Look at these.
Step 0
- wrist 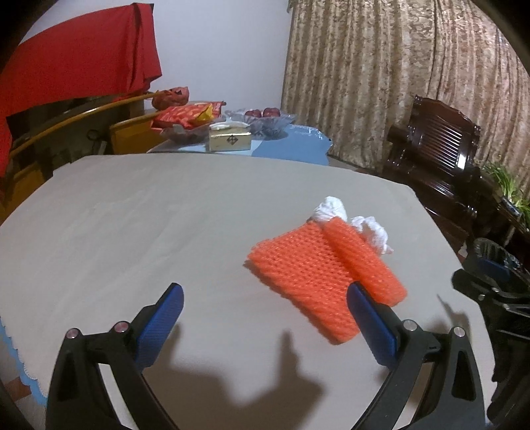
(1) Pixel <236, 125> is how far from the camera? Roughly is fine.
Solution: 0.53m.
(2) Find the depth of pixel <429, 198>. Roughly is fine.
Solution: 0.97m.
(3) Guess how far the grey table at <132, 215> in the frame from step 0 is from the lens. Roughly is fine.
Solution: 0.29m.
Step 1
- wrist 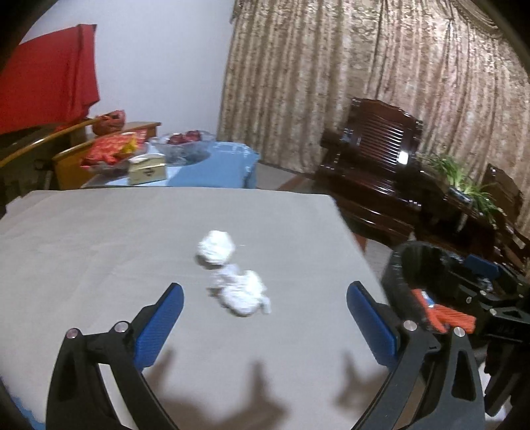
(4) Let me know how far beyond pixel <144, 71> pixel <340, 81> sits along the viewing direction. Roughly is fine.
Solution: 0.40m.
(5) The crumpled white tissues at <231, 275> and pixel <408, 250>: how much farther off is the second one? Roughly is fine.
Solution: 0.11m.
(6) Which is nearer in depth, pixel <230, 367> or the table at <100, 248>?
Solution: Pixel <230, 367>.
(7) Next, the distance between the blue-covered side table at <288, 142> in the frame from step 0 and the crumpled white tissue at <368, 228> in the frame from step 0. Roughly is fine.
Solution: 0.54m.
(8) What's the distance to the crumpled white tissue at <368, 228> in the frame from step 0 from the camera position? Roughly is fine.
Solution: 0.22m.
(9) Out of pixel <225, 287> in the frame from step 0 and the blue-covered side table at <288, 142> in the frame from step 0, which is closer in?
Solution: Pixel <225, 287> in the frame from step 0.
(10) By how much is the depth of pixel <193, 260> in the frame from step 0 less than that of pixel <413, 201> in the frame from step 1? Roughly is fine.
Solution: 0.84m.
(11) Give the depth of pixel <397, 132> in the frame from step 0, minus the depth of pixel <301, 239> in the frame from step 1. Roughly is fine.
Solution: 0.58m.
